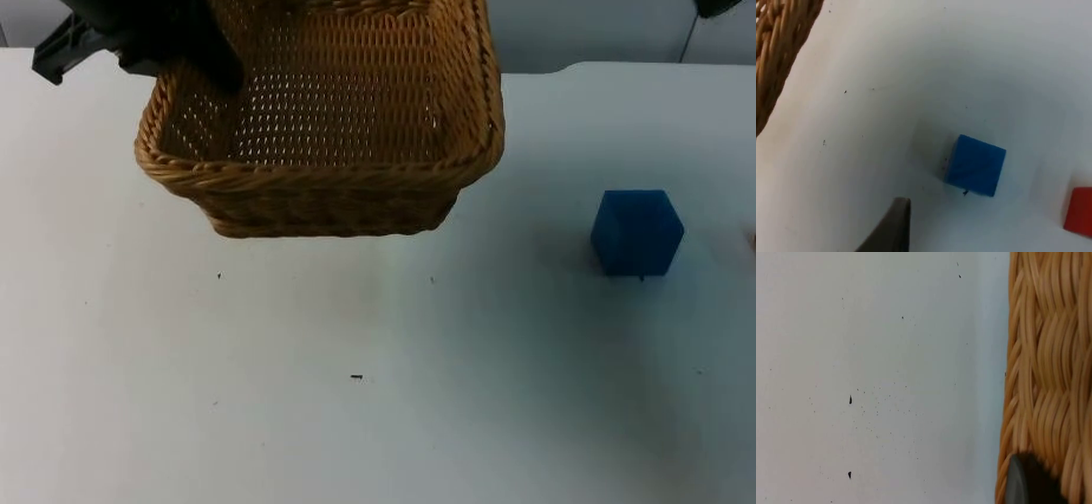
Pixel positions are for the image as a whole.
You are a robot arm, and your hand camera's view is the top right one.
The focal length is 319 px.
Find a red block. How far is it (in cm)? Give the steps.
Position in the image: (1077, 210)
Opposite edges: (1077, 187), (1077, 233)
Apparent size = 233 - 187 = 46 px
Actual size ≈ 4.7 cm
Depth = focal length × actual size / apparent size = 319 × 4.7 / 46 = 32.6 cm
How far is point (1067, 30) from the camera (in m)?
0.38
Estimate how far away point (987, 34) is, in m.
0.38
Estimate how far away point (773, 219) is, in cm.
32.6
